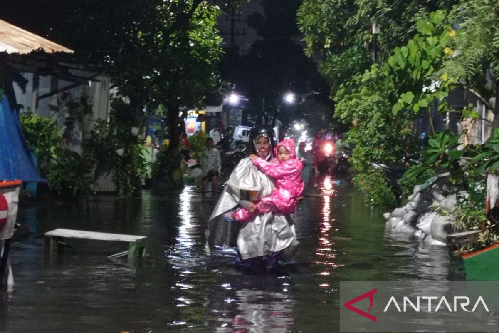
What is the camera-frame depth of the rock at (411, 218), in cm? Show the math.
Edges: (403, 216), (418, 216)
Actual size across the view ≈ 25.7 cm
Size in pixels = 418 − 403 = 15 px
Focal length ≈ 850 px
Distance from the camera = focal length × actual size / size in pixels = 850 × 25.7 / 15 = 1456.3 cm
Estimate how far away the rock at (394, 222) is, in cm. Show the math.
Edges: (388, 227), (399, 217)
Actual size across the view ≈ 26.8 cm
Size in pixels = √((399 − 388)² + (227 − 217)²) = 15 px
Distance from the camera = focal length × actual size / size in pixels = 850 × 26.8 / 15 = 1518.7 cm
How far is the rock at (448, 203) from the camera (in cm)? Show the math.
Edges: (439, 203), (456, 202)
Actual size across the view ≈ 27.4 cm
Size in pixels = √((456 − 439)² + (203 − 202)²) = 17 px
Distance from the camera = focal length × actual size / size in pixels = 850 × 27.4 / 17 = 1370.0 cm
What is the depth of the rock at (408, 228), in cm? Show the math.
Edges: (401, 227), (415, 229)
Actual size across the view ≈ 24.6 cm
Size in pixels = √((415 − 401)² + (229 − 227)²) = 14 px
Distance from the camera = focal length × actual size / size in pixels = 850 × 24.6 / 14 = 1493.6 cm
